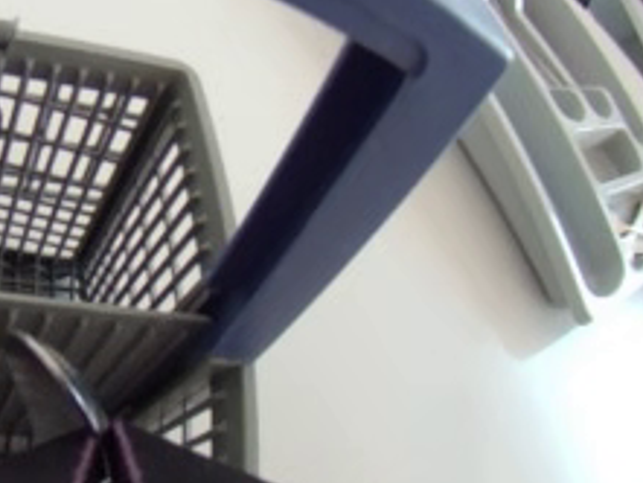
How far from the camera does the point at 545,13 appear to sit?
2.068ft

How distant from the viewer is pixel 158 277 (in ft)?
0.566

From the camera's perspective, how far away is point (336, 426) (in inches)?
11.08

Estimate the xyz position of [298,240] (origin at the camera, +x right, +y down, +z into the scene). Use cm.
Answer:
(-0.3, 0.0, 9.9)

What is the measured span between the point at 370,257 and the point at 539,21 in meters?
0.426

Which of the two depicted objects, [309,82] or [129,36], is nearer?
[129,36]

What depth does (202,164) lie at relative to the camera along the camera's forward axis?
0.159 meters

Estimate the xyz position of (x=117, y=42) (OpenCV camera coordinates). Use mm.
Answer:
(-104, -108, 330)

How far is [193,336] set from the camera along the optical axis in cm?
13.2

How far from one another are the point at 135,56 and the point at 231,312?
7.8 centimetres

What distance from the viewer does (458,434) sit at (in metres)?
0.318

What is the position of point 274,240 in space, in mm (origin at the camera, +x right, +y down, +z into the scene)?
(-8, 0, 107)

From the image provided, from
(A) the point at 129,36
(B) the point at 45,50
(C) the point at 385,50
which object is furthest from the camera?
(A) the point at 129,36

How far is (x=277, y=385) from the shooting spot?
27.6cm

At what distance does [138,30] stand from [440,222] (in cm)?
20.6

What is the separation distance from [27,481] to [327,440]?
0.723 feet

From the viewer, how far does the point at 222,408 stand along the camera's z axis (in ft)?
0.440

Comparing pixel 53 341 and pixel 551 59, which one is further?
pixel 551 59

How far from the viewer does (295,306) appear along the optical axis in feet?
0.381

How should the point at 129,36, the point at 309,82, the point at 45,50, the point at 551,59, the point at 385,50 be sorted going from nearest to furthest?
1. the point at 385,50
2. the point at 45,50
3. the point at 129,36
4. the point at 309,82
5. the point at 551,59

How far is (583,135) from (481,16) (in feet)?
1.513

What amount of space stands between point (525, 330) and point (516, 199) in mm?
82

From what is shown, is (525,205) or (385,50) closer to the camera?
(385,50)
